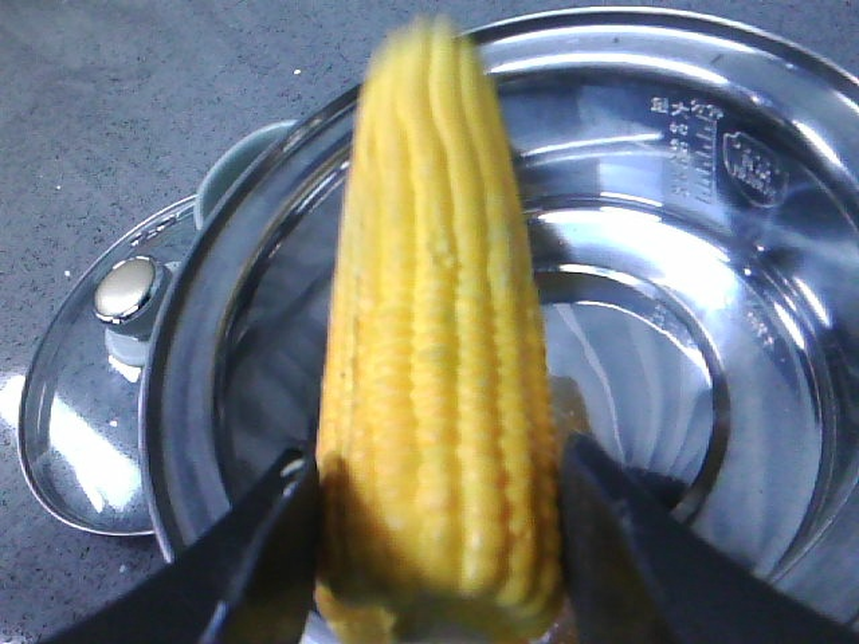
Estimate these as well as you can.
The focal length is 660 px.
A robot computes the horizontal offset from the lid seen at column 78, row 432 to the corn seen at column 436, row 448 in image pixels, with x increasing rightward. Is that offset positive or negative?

Positive

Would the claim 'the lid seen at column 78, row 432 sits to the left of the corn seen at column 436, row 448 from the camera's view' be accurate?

Yes

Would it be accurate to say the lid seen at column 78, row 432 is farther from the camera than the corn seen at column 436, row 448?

Yes

